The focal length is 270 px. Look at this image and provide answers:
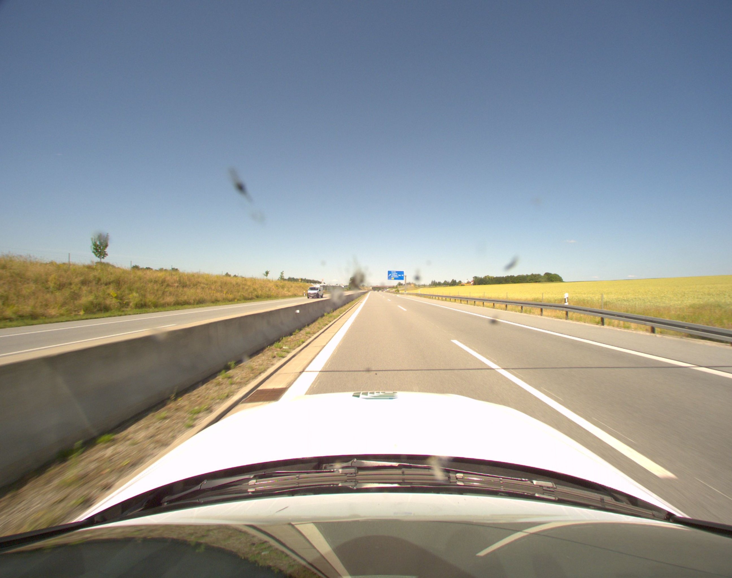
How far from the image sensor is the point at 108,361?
10.1 feet

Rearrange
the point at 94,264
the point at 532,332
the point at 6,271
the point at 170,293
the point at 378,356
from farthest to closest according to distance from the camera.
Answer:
1. the point at 170,293
2. the point at 94,264
3. the point at 6,271
4. the point at 532,332
5. the point at 378,356

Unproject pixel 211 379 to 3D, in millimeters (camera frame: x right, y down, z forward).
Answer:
(-2639, 1506, 4523)

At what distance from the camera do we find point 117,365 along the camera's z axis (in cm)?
319

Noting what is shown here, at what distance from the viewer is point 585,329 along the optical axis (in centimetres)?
988

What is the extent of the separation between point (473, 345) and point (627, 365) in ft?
9.78

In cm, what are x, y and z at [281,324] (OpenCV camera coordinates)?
(-284, 117, 867)

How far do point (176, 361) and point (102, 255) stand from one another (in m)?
36.2

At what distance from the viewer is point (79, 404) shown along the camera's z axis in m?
2.71

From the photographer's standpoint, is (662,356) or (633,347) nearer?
(662,356)

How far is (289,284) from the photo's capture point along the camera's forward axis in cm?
7107

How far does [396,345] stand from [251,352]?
3679 mm

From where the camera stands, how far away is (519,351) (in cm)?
656

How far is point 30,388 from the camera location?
7.80ft

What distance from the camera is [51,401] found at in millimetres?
2518

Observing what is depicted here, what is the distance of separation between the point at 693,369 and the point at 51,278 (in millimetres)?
28829

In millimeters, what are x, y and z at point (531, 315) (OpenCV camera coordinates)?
(9059, 1542, 15473)

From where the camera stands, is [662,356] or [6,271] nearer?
[662,356]

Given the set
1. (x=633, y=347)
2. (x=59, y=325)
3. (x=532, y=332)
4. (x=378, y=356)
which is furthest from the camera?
(x=59, y=325)

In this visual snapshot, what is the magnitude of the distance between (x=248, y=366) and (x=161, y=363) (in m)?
1.67

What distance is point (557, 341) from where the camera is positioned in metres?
7.71

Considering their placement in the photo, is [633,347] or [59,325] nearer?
[633,347]

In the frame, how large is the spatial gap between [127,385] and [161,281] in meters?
31.1
